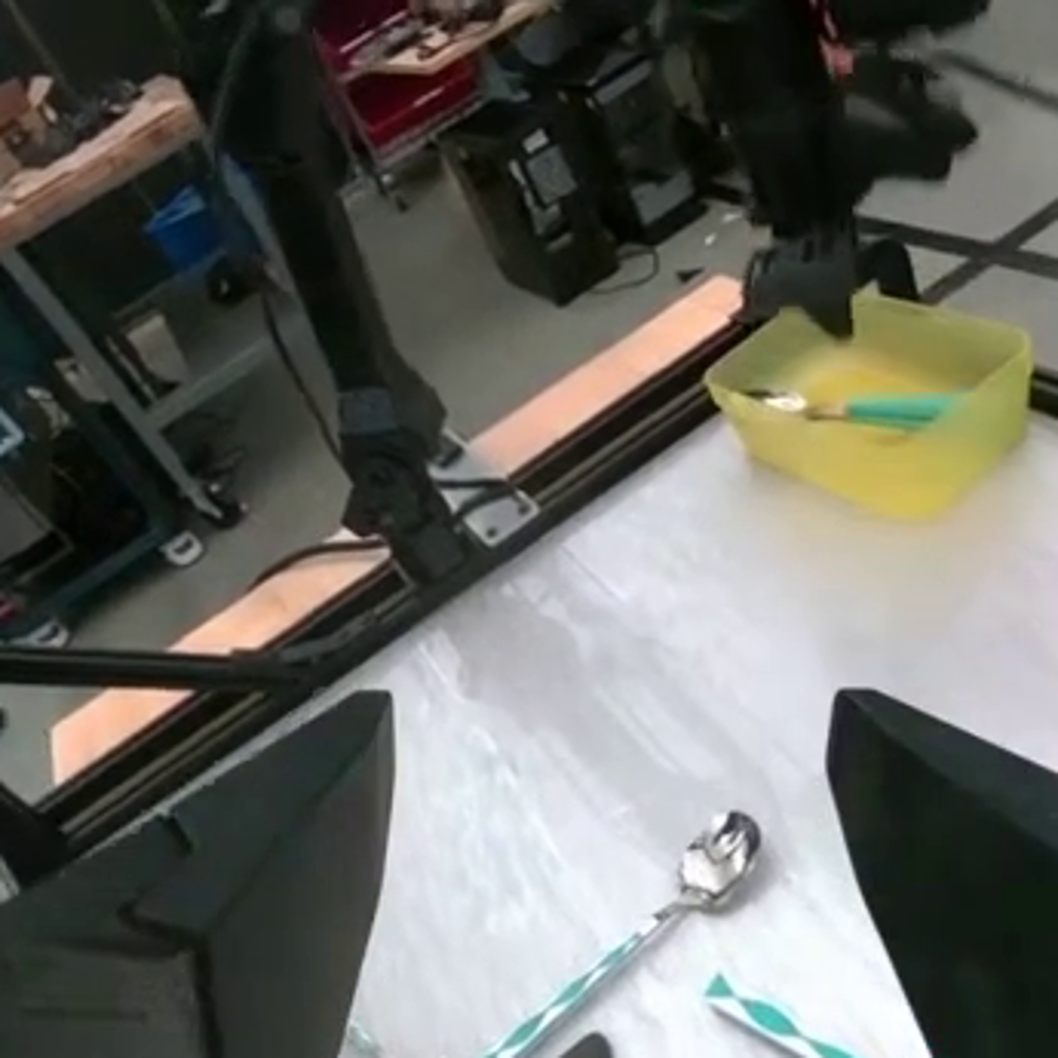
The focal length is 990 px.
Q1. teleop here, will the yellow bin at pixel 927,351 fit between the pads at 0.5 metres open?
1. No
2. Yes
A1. 2.

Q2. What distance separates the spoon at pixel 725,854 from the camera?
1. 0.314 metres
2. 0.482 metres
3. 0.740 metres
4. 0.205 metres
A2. 2.

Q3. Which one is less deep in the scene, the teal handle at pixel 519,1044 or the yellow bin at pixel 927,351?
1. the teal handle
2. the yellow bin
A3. 1.

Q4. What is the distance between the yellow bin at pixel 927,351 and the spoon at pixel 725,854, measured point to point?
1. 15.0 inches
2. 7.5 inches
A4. 1.

